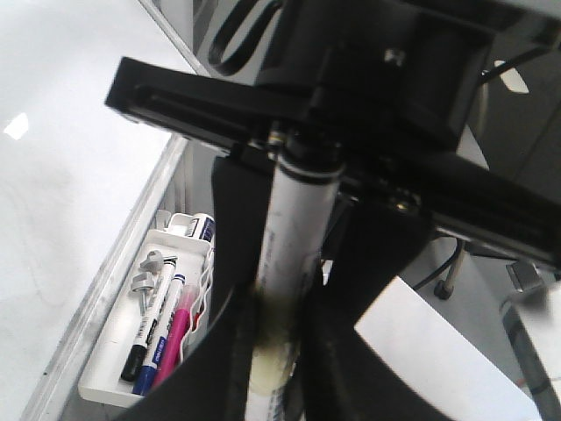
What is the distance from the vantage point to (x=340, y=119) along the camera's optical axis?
113 mm

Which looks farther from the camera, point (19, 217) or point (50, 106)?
point (50, 106)

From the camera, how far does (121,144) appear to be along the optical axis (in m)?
0.374

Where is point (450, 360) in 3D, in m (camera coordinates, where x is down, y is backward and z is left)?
(0.176, -0.459, -0.179)

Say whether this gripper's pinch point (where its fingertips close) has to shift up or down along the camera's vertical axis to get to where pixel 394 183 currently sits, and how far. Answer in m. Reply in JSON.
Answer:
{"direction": "up", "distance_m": 0.036}

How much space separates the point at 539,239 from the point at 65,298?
26.4 cm

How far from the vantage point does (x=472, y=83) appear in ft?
0.408

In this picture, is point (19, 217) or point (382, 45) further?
point (19, 217)

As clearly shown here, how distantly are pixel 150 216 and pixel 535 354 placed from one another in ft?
0.977

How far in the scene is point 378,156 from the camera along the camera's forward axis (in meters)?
0.122

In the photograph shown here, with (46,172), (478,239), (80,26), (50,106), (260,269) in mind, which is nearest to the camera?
(260,269)

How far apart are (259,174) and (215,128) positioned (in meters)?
0.027

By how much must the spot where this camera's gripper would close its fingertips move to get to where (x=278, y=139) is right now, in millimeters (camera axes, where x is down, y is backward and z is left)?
(-49, -11, 0)

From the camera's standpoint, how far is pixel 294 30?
0.413ft

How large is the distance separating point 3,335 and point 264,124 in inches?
8.09

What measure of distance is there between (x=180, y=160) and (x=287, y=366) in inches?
13.66

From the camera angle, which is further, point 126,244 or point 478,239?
point 126,244

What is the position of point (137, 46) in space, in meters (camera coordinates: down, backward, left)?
(-0.150, -0.449, 0.148)

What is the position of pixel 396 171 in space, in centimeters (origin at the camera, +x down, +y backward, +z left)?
(-0.6, -12.6, -3.4)

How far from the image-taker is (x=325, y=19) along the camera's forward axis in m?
0.121

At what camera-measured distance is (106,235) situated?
32.4 cm

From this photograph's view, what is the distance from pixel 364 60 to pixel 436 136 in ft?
0.095

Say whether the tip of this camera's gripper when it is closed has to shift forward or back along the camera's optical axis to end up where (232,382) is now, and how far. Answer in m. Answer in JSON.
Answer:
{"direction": "back", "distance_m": 0.046}

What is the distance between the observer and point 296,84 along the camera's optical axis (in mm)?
121

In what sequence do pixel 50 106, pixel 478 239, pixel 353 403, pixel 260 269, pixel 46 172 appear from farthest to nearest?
pixel 50 106 > pixel 46 172 > pixel 478 239 > pixel 260 269 > pixel 353 403

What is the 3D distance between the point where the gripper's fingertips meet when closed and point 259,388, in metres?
0.022

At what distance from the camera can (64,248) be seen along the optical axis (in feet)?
0.950
